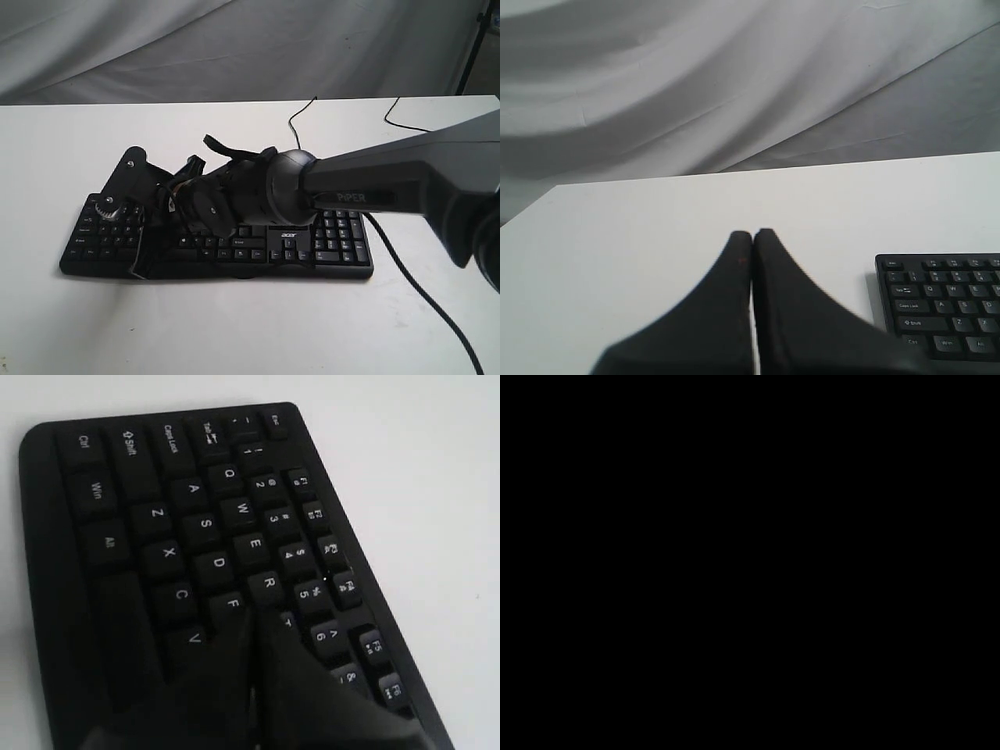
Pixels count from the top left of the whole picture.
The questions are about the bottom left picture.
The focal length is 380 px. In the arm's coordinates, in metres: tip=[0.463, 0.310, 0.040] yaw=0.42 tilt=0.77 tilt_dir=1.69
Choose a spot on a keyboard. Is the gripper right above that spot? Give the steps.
Keyboard: pixel (156, 516)
Going straight down, the gripper lands at: (228, 663)
Error right in the image ≈ -0.033 m
Error up in the image ≈ 0.059 m
Image right, in the arm's axes = (cos(yaw), sin(yaw)) = (cos(0.42), sin(0.42)) = (0.913, 0.408)
Image up, in the arm's axes = (-sin(yaw), cos(yaw)) = (-0.408, 0.913)
Move = error right × image right + error up × image up = -0.033 × (0.913, 0.408) + 0.059 × (-0.408, 0.913) = (-0.054, 0.040) m
Goal = tip + move = (0.463, 0.310) + (-0.054, 0.040) = (0.409, 0.350) m
Length of the move = √((-0.054)² + 0.040²) = 0.067 m
Lined up (within 0.02 m)? 0.067 ≥ 0.02, so no
